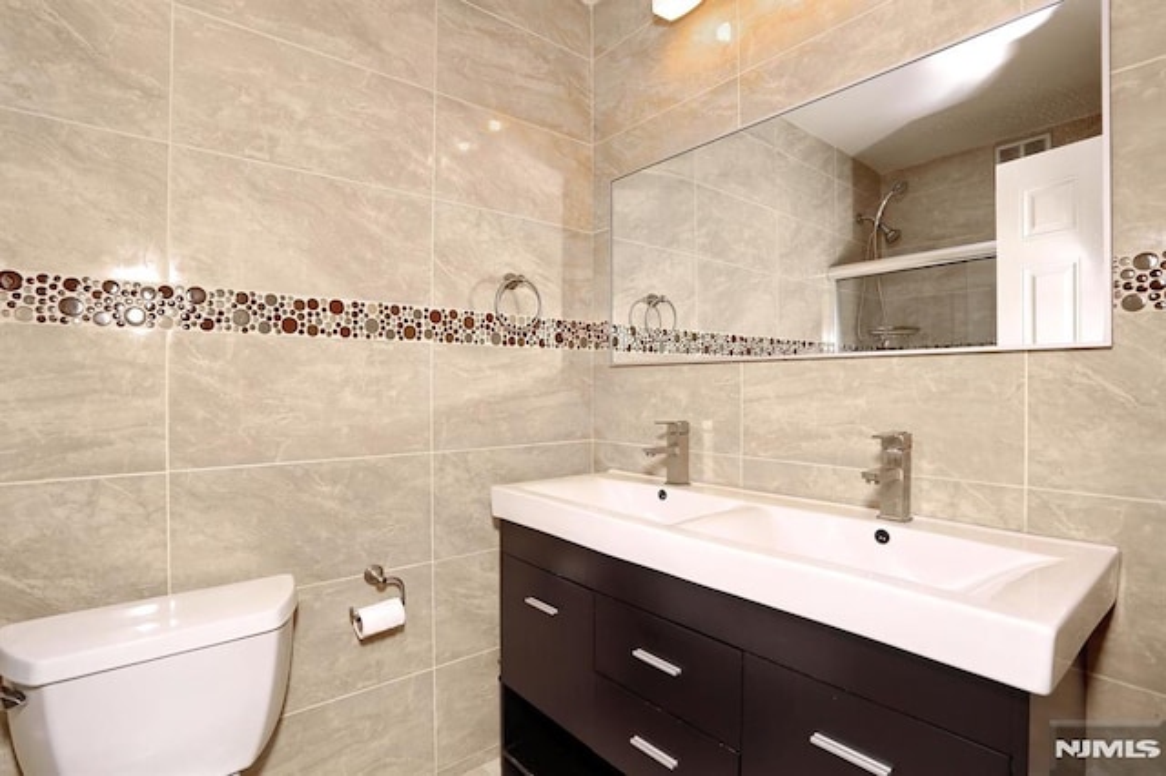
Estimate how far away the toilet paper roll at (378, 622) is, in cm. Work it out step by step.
Opposite edges: (352, 626), (406, 609)
True span ≈ 14.3 cm
Span in the image = √((406 − 352)² + (626 − 609)²) = 57 px
Focal length ≈ 580 px
Distance from the camera = focal length × true span / span in the image = 580 × 14.3 / 57 = 145.5 cm
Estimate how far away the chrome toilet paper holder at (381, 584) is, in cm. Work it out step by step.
Opposite edges: (364, 570), (406, 597)
True span ≈ 13.1 cm
Span in the image = √((406 − 364)² + (597 − 570)²) = 50 px
Distance from the camera = focal length × true span / span in the image = 580 × 13.1 / 50 = 152.0 cm
